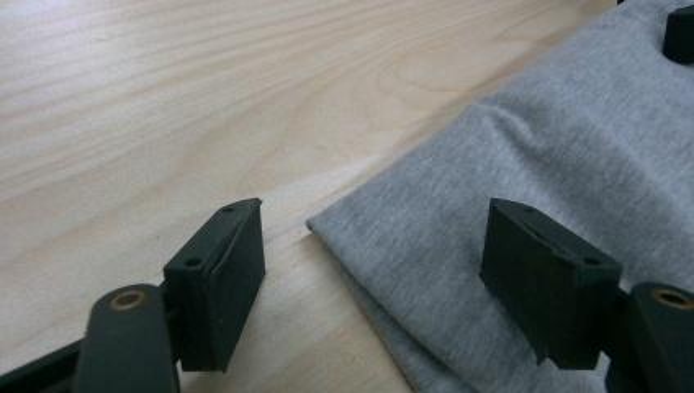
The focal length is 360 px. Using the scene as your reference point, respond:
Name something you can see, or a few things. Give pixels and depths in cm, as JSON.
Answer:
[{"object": "grey garment", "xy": [524, 164], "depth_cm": 12.0}, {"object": "table", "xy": [164, 99], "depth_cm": 12.8}]

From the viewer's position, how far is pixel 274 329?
10.2cm

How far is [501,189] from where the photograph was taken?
111mm

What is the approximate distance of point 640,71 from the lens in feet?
0.520

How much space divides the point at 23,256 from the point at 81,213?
0.65 inches

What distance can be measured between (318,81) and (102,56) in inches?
3.17

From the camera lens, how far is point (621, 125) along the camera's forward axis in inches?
5.45

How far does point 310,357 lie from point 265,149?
0.071m

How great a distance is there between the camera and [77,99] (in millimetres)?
120

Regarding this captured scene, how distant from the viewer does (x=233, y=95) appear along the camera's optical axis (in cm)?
13.5

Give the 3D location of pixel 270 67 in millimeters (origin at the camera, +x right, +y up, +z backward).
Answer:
(-31, 53, -146)

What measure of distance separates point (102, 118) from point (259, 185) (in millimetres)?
57

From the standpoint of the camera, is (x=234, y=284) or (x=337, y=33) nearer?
(x=234, y=284)

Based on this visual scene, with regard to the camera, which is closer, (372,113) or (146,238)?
(146,238)

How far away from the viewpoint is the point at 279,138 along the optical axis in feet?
0.431

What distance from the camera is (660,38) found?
175mm

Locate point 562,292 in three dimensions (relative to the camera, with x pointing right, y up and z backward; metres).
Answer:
(0.041, -0.018, -0.067)

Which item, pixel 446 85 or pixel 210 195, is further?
pixel 446 85
